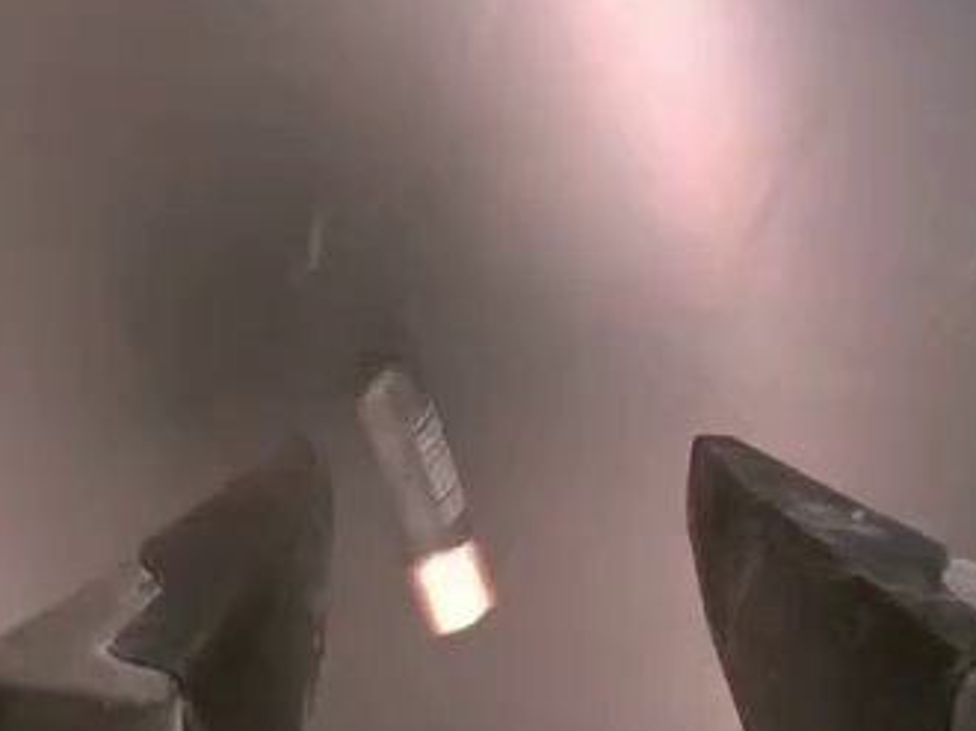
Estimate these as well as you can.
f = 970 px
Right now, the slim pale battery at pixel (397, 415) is 2.2 in from the gripper tips.
